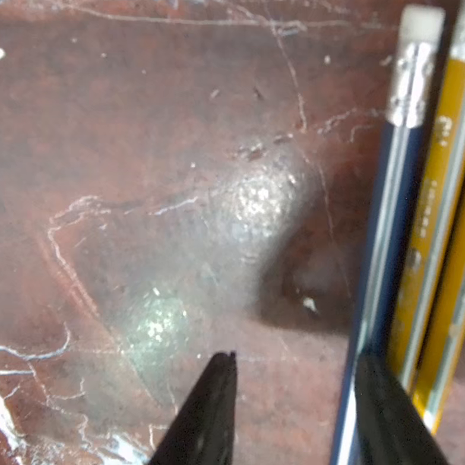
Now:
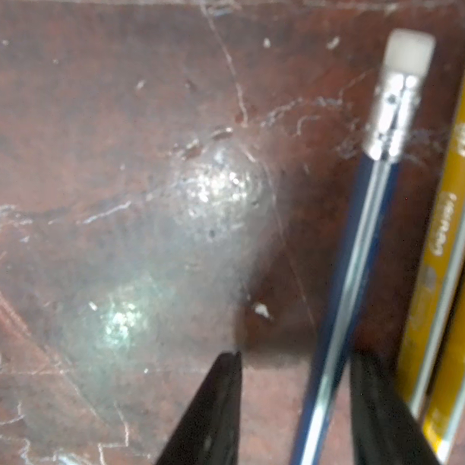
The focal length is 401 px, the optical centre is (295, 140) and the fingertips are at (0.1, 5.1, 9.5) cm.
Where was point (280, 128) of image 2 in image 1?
[335, 135]
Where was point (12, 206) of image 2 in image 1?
[94, 197]
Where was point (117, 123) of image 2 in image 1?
[192, 126]
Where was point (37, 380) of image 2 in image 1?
[100, 359]
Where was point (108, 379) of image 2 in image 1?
[164, 361]
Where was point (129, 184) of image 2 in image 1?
[198, 181]
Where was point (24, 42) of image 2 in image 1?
[119, 55]
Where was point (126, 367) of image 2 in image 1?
[181, 351]
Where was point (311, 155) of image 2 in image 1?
[362, 161]
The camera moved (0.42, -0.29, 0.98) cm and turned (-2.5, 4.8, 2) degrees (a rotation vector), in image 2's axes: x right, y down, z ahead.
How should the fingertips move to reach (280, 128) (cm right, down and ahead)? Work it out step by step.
Match in image 1: (335, 135)
Lens distortion: small
Corrected for the turn = (335, 135) rotated by (2.5, -4.8, -2) degrees = (301, 117)
Shift in x = 301 - 280 = 21 px
Pixels from centre = 301 - 295 = 6 px
Depth = (focal length * move right - pixels from centre * move ahead) / shift = (401 * 0.42 - 6 * 0.98) / 21 = (168.42 - 5.88) / 21 = 162.54 / 21 = 7.7 cm
Right of the camera = (x - centre x) * depth / focal length = (280 - 295) * 7.7 / 401 = -0.3 cm
Down from the camera = (y - centre y) * depth / focal length = (128 - 140) * 7.7 / 401 = -0.2 cm
Offset = (right, down, depth) - fingertips = (-0.3, -0.2, 7.7) - (0.1, 5.1, 9.5) = (-0.4, -5.3, -1.8) cm
Between the fingers? no
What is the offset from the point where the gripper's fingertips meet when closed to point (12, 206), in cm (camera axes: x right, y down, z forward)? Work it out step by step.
Match in image 1: (94, 197)
Lens distortion: small
Corrected for the turn = (94, 197) rotated by (2.5, -4.8, -2) degrees = (53, 189)
Shift in x = 53 - 12 = 41 px
Pixels from centre = 53 - 295 = -242 px
Depth = (focal length * move right - pixels from centre * move ahead) / shift = (401 * 0.42 - (-242) * 0.98) / 41 = (168.42 - (-237.16)) / 41 = 405.58 / 41 = 9.9 cm
Right of the camera = (x - centre x) * depth / focal length = (12 - 295) * 9.9 / 401 = -7.0 cm
Down from the camera = (y - centre y) * depth / focal length = (206 - 140) * 9.9 / 401 = 1.6 cm
Offset = (right, down, depth) - fingertips = (-7.0, 1.6, 9.9) - (0.1, 5.1, 9.5) = (-7.1, -3.5, 0.4) cm
Between the fingers? no
